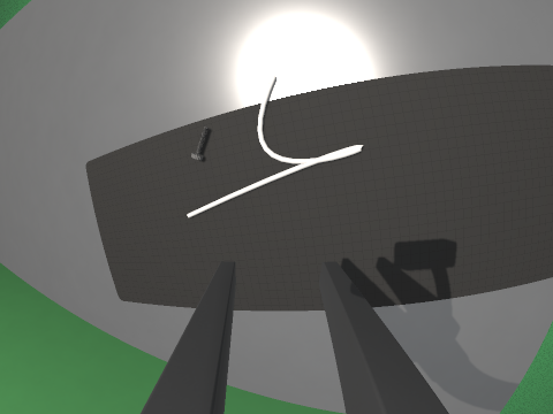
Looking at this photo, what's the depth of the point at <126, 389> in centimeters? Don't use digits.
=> Fifty centimetres.
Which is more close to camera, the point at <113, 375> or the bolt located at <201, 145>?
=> The bolt located at <201, 145>.
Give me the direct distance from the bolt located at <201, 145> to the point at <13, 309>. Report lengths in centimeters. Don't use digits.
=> Ninety-six centimetres.
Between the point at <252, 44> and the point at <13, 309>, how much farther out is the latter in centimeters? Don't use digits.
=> Thirty-four centimetres.
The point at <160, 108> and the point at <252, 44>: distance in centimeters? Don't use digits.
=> Fifteen centimetres.
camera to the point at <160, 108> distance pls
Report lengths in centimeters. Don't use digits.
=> Thirty-four centimetres.
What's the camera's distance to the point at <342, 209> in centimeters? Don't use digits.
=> Thirty centimetres.
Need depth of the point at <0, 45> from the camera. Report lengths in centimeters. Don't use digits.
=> Forty-six centimetres.
